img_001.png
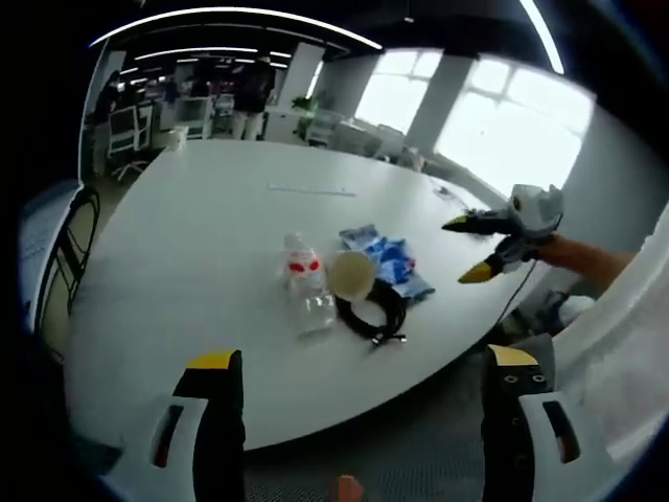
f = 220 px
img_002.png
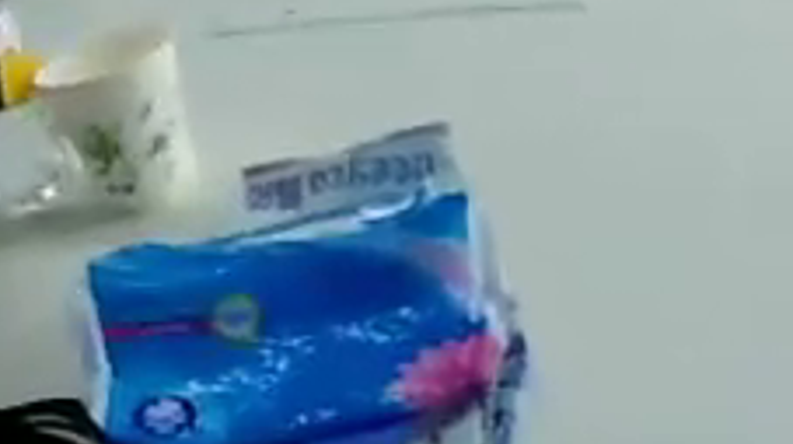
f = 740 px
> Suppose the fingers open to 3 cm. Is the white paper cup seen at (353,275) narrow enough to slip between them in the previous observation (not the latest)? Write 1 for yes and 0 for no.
0
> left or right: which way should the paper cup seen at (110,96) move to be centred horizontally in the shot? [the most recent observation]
right
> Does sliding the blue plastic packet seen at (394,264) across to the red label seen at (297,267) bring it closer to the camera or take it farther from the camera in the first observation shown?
closer
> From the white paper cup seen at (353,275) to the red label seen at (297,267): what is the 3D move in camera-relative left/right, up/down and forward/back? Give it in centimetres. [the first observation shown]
left: 7.9 cm / up: 1.2 cm / back: 0.9 cm
